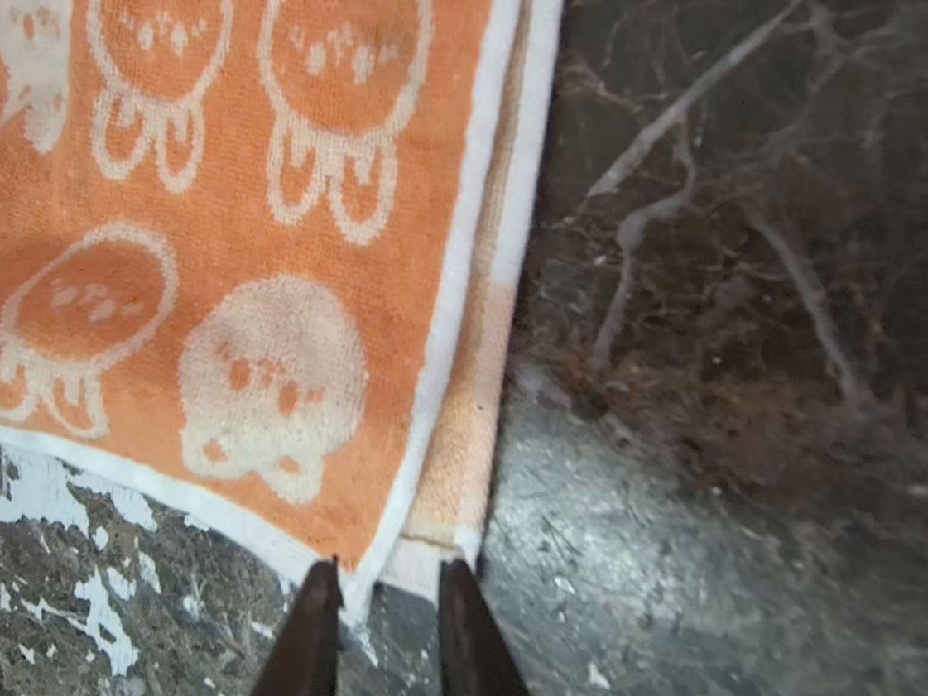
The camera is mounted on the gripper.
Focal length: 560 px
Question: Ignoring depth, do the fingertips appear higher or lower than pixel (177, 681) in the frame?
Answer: higher

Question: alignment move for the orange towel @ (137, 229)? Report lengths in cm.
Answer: 7.1 centimeters to the left / 2.5 centimeters up

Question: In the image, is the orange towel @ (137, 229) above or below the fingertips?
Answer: above

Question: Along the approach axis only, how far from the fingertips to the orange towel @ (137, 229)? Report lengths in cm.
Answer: 9.1 centimeters

